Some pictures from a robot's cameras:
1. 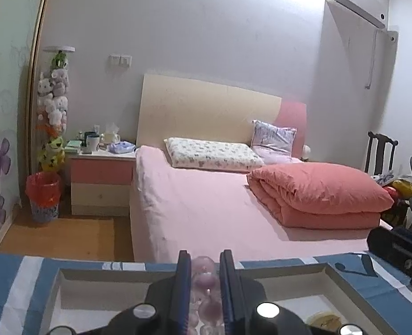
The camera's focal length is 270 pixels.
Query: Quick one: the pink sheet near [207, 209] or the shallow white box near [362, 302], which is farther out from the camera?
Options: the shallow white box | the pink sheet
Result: the pink sheet
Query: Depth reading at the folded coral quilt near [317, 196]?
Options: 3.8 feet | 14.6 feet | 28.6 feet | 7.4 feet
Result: 3.8 feet
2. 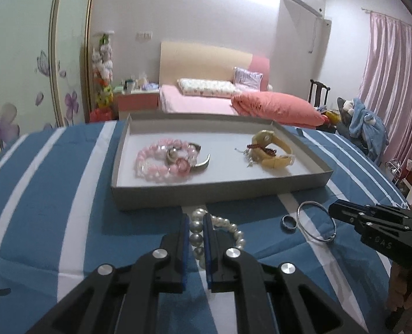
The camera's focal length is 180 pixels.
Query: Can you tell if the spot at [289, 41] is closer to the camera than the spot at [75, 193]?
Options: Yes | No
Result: No
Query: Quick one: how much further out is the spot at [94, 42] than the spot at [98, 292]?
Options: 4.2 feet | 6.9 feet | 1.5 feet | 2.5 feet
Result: 4.2 feet
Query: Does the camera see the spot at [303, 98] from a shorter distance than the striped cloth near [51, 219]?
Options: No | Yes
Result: No
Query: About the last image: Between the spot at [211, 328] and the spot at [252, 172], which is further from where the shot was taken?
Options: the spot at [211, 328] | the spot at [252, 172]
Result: the spot at [252, 172]
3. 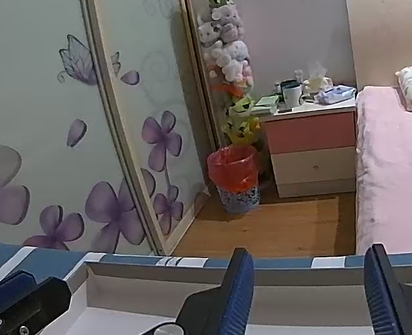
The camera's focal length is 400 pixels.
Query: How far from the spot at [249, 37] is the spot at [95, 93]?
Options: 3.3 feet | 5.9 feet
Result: 3.3 feet
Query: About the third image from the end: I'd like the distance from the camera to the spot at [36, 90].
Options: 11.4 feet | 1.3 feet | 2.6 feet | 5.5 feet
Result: 5.5 feet
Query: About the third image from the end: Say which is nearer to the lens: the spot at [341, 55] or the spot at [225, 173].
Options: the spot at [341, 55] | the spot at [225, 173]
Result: the spot at [225, 173]
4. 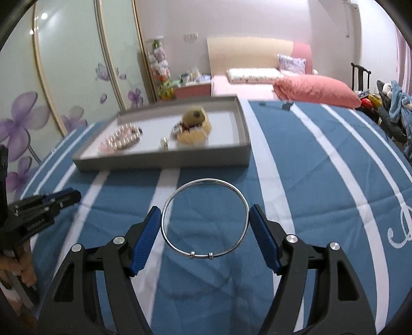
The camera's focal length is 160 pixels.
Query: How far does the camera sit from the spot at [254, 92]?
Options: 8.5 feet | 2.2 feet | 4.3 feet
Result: 4.3 feet
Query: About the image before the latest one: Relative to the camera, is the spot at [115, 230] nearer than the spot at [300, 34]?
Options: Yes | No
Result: Yes
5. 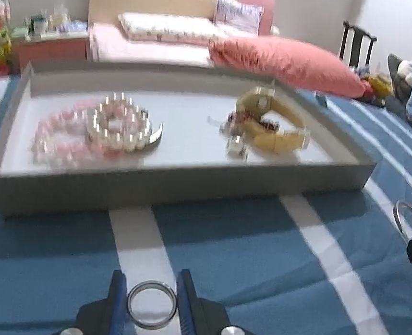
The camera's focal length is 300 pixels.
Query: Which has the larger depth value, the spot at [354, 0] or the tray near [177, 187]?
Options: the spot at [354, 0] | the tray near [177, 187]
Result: the spot at [354, 0]
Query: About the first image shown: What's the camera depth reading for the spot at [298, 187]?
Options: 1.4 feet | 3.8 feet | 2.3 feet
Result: 3.8 feet
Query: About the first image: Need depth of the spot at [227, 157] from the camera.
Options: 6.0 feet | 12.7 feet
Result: 6.0 feet
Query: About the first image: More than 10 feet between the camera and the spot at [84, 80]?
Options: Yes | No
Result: No
